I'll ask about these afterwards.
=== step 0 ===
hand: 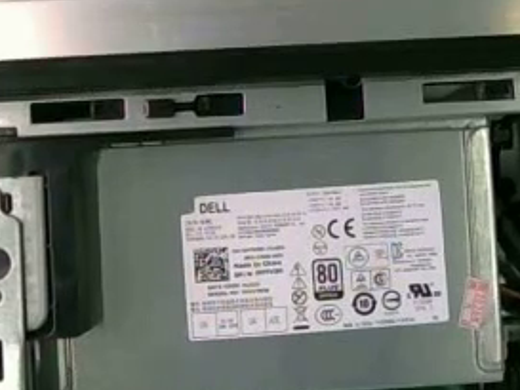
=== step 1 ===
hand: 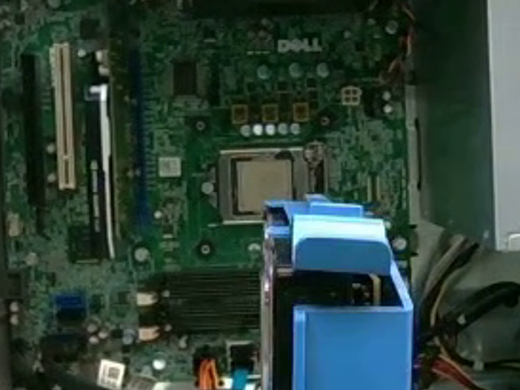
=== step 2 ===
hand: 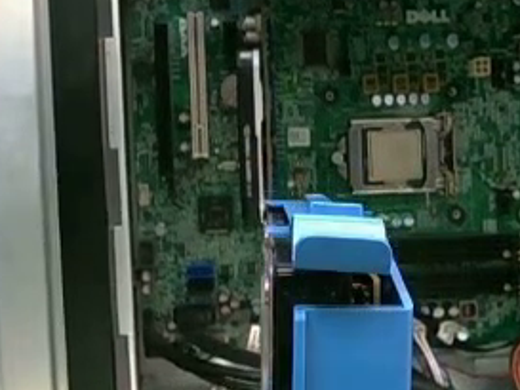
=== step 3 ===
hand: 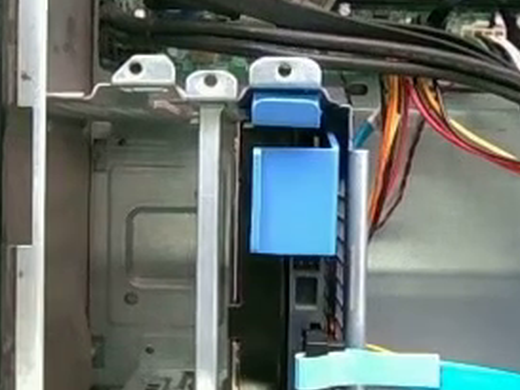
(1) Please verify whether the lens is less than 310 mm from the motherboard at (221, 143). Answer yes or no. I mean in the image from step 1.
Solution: no
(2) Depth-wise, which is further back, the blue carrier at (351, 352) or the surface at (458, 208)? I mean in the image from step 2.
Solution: the surface at (458, 208)
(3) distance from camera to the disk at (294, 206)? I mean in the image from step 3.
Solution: 183 mm
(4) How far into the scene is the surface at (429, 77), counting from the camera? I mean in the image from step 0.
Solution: 213 mm
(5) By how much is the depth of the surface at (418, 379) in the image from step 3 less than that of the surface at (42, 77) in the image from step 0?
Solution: 33 mm
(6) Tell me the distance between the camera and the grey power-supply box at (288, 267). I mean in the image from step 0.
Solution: 223 mm
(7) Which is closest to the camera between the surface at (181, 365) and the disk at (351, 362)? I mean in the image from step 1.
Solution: the disk at (351, 362)
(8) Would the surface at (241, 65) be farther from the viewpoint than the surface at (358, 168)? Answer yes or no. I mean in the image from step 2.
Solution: no
